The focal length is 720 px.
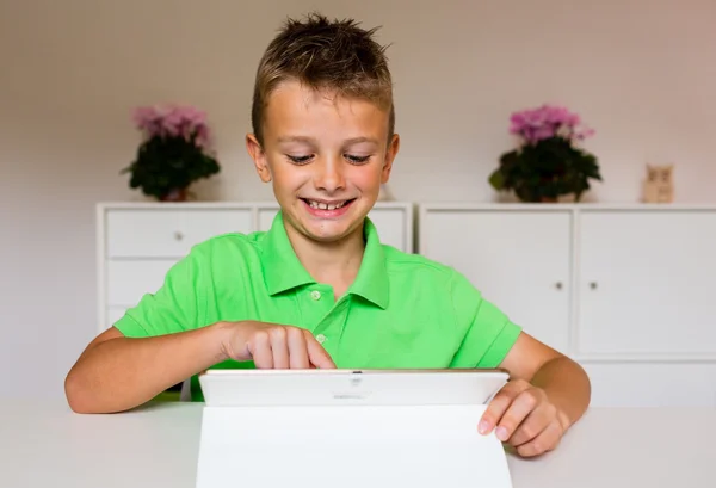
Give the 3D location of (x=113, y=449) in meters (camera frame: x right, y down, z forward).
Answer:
(-0.24, 0.20, 0.70)

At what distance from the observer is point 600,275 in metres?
2.68

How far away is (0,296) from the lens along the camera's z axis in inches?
124

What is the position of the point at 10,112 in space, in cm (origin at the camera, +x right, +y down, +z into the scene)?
(-150, -57, 311)

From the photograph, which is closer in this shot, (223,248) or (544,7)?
(223,248)

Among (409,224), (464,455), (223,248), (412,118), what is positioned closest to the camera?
(464,455)

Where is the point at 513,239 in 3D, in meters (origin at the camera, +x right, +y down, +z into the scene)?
(0.58, -0.02, 2.66)

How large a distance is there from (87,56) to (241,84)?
67cm

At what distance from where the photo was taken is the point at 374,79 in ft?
3.42

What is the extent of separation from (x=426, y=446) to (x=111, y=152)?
9.30ft

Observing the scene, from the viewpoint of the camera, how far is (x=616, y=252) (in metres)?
2.68

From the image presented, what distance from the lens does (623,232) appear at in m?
2.67

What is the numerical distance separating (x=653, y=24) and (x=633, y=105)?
0.37m

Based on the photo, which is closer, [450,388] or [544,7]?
[450,388]

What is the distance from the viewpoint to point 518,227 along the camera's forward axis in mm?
2660

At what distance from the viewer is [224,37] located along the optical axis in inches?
122

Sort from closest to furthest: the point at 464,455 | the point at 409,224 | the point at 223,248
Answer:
1. the point at 464,455
2. the point at 223,248
3. the point at 409,224

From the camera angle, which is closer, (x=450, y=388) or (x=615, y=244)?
(x=450, y=388)

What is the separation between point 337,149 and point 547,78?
7.85 feet

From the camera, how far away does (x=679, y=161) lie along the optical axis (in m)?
3.17

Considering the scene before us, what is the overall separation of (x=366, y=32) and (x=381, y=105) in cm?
16

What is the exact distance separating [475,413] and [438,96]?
104 inches

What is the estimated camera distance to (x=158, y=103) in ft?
10.1
